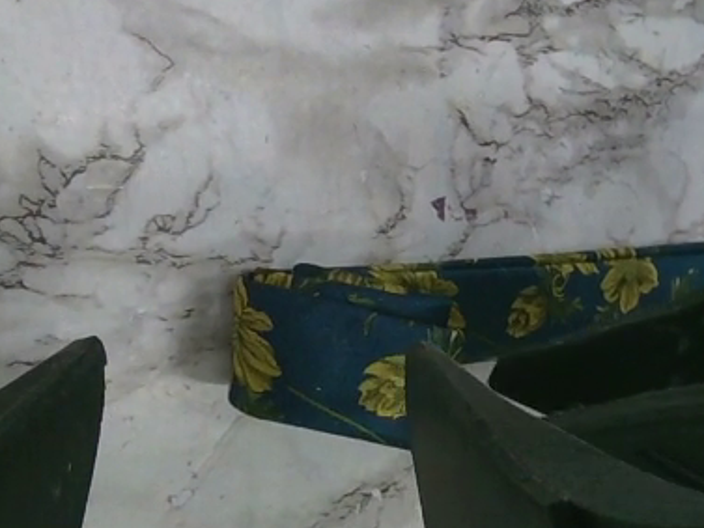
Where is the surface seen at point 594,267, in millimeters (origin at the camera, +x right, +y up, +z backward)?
(104, -2, -326)

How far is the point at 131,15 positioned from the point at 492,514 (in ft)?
0.56

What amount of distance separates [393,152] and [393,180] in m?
0.01

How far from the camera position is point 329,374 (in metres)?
0.21

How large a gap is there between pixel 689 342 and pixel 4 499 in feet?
0.71

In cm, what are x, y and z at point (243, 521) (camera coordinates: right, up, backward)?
(-3.7, -8.8, -24.6)

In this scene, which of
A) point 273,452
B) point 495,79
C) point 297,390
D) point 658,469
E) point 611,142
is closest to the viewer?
point 658,469

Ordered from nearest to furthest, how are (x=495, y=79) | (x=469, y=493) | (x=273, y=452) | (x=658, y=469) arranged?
1. (x=469, y=493)
2. (x=658, y=469)
3. (x=273, y=452)
4. (x=495, y=79)

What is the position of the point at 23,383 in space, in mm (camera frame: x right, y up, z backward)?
(-53, -19, -113)

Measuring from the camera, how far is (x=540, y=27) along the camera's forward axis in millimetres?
307

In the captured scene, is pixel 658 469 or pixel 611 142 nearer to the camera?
pixel 658 469

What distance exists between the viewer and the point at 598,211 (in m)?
0.34

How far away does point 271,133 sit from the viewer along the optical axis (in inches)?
9.27

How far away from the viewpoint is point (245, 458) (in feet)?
0.80

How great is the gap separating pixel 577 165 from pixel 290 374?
185 millimetres

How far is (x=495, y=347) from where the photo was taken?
29.1cm

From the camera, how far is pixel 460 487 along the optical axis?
0.342ft

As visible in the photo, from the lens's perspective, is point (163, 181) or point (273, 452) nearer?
point (163, 181)

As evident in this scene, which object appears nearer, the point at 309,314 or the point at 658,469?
the point at 658,469

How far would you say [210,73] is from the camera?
220mm

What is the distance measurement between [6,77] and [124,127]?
0.03 meters

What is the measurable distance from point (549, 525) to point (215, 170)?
175 millimetres

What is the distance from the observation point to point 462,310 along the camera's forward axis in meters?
0.28
